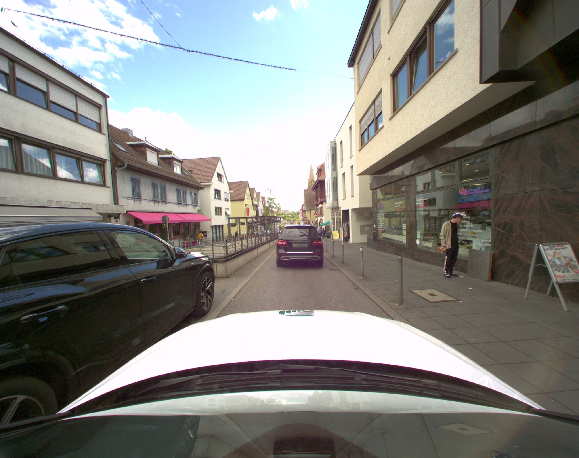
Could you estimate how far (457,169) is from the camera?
747cm

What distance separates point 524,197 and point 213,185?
32386 mm

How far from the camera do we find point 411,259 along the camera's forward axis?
863 cm

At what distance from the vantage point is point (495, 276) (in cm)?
507

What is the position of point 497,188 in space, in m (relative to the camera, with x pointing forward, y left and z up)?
(4.90, -4.61, 0.87)

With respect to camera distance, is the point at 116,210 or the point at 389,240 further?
the point at 116,210

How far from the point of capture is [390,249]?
34.9 ft

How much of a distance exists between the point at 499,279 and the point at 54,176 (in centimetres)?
1892

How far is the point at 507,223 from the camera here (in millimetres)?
4707

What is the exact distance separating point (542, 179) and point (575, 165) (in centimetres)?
51

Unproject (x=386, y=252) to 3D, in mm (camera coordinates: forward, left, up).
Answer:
(11207, -4797, -1240)

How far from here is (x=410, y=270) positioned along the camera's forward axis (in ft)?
22.4

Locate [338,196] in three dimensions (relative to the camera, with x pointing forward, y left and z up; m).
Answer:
(22.53, -4.69, 3.15)

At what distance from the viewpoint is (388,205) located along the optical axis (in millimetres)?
12288

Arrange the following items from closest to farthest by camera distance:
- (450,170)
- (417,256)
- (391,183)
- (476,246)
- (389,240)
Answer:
(476,246), (450,170), (417,256), (391,183), (389,240)

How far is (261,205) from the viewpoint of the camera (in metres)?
77.7

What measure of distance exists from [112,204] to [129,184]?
2.35 metres

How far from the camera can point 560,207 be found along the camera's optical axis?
3757 mm

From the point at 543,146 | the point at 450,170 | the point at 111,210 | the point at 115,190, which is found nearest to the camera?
the point at 543,146

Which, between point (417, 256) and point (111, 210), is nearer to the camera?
point (417, 256)

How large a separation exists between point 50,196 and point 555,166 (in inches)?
725

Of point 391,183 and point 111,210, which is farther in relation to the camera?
point 111,210

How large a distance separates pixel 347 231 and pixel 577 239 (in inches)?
684
